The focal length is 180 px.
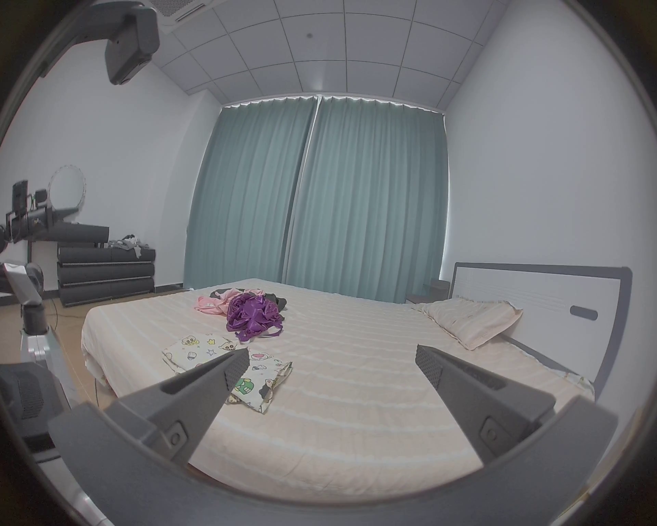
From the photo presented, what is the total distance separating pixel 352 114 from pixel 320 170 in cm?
92.4

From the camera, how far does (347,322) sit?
3.010ft

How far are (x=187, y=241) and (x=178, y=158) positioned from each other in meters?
1.132

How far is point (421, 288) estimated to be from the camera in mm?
1837

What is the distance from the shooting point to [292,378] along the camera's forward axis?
1.364 feet

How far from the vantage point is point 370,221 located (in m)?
1.834

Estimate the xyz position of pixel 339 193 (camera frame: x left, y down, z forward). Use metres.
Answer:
(-0.127, -0.757, 1.859)

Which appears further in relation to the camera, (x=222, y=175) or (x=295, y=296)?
(x=222, y=175)

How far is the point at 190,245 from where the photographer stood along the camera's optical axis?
81.96 inches

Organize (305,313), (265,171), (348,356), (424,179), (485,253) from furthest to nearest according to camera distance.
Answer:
(265,171) > (424,179) > (485,253) > (305,313) > (348,356)

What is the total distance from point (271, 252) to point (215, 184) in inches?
50.51

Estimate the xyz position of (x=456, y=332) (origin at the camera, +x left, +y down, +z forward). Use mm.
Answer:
(-679, 366, 770)

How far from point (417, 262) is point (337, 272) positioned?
885 mm

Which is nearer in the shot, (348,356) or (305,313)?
(348,356)

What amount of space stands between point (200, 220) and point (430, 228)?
289.0cm

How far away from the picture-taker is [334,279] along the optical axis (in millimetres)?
1888

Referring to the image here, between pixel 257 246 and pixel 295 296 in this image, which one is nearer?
pixel 295 296

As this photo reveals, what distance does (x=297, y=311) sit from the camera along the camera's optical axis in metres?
0.980

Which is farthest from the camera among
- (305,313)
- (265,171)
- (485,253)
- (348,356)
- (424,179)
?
(265,171)

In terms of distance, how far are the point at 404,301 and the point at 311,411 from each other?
1.794 m

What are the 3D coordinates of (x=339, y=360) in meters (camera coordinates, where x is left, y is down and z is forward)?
(-0.037, 0.318, 0.534)

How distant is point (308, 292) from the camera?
1525 millimetres

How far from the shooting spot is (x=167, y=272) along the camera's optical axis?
1.818m
